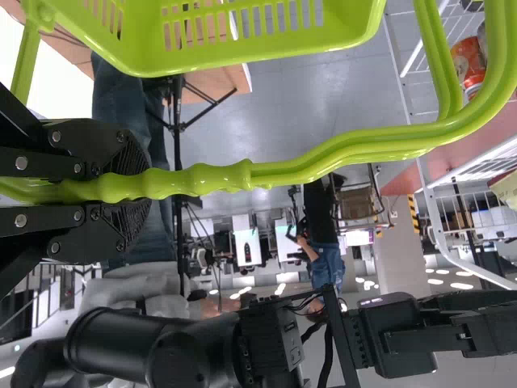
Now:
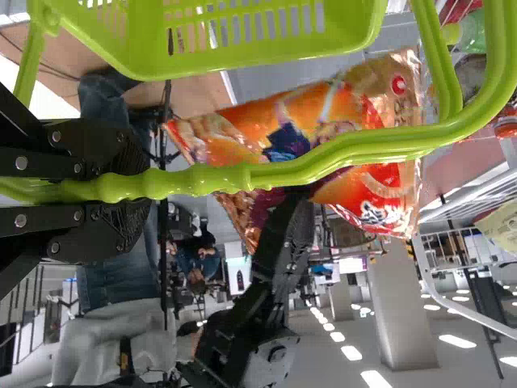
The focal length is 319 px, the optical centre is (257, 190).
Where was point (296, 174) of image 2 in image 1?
moved
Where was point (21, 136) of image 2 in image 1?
on the gripper
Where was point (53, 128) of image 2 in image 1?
on the gripper
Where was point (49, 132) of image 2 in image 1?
on the gripper
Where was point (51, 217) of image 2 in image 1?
on the gripper
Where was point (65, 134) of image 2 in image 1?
on the gripper
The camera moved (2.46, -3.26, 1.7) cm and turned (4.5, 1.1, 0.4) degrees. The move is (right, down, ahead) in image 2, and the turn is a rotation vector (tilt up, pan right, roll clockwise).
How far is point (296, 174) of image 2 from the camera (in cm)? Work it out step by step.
Match in image 1: it moved, so can't triangulate
Depth by eye ≈ 14.9 cm
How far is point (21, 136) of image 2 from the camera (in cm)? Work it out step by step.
Match in image 1: it moves with the camera, so can't triangulate
Depth by eye ≈ 12.0 cm
